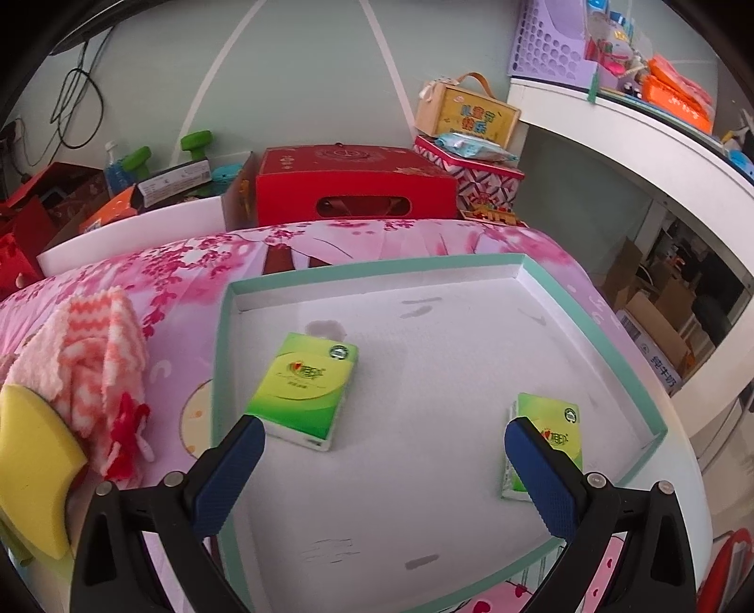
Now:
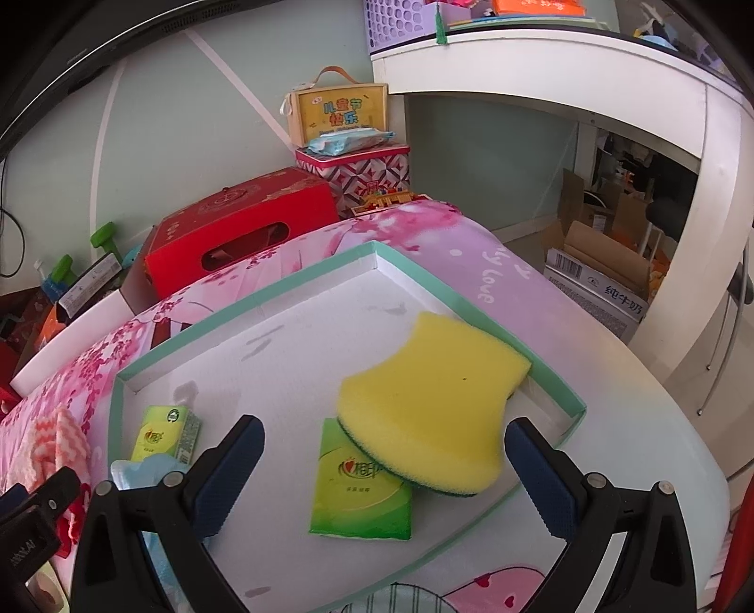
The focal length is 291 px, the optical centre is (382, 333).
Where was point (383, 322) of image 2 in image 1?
[531, 326]
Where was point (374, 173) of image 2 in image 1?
[490, 187]
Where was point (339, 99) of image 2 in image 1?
[477, 107]
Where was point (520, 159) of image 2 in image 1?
[595, 216]
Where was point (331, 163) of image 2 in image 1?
[460, 162]
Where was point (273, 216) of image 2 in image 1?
[399, 190]
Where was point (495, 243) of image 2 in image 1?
[596, 292]
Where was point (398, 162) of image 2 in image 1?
[511, 185]
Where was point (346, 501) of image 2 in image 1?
hidden
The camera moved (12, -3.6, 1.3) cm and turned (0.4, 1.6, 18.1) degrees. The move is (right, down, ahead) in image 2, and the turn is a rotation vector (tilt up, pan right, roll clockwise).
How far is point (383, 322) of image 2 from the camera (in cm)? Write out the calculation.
Same point in image 1: (531, 326)
Lens distortion: too large to triangulate
Depth by eye: about 23.0 cm
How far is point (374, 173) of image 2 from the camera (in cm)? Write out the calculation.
Same point in image 1: (490, 187)
Lens distortion: too large to triangulate
Depth by eye: about 51.3 cm
